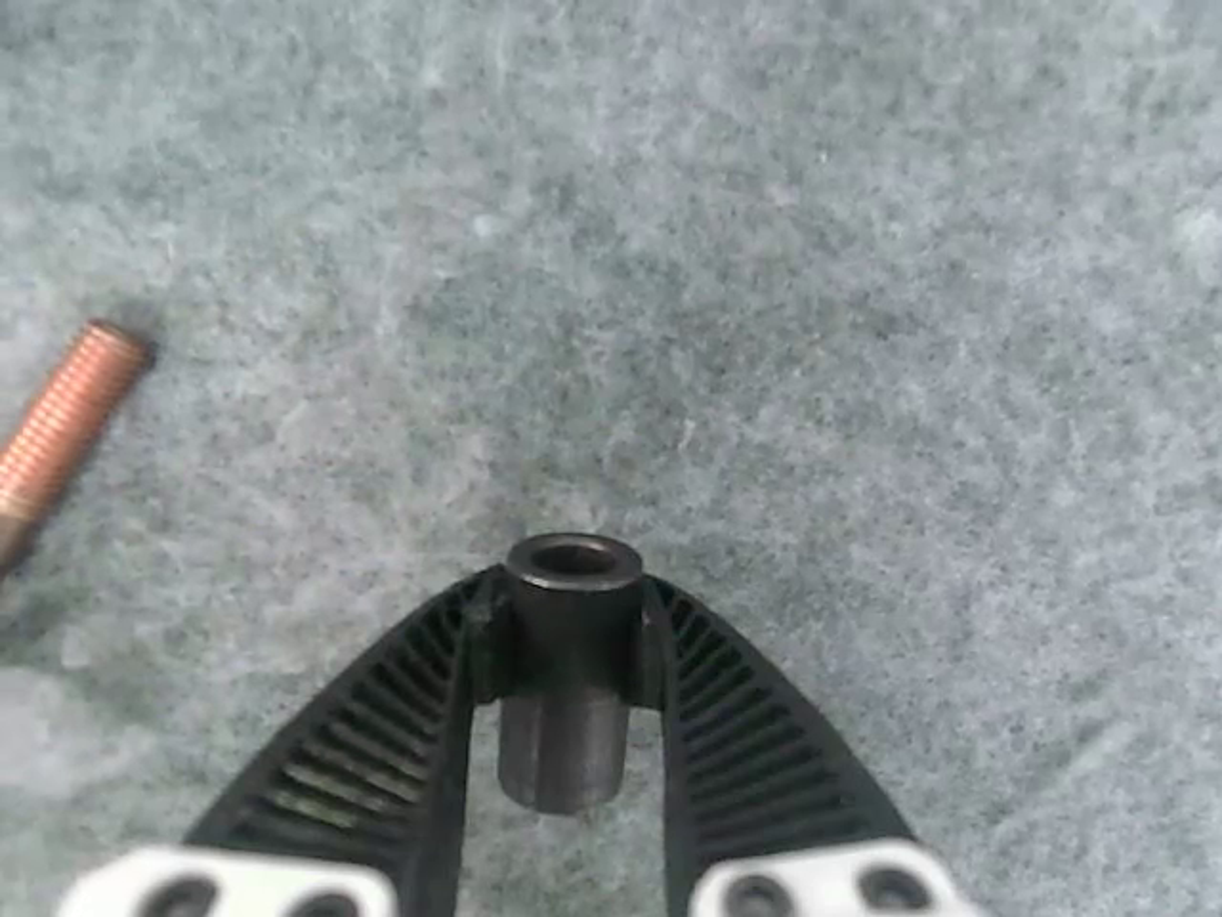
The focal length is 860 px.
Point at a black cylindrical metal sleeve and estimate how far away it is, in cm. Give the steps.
Position in the image: (575, 583)
Endpoints: (566, 813), (574, 536)
Apparent size = sqrt((574 - 566)^2 + (813 - 536)^2) = 277 px
True size ≈ 3.9 cm
Depth = focal length * true size / apparent size = 860 * 3.9 / 277 = 12.1 cm
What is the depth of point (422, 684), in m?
0.104
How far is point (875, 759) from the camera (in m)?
0.143
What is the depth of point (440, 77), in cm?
13.1
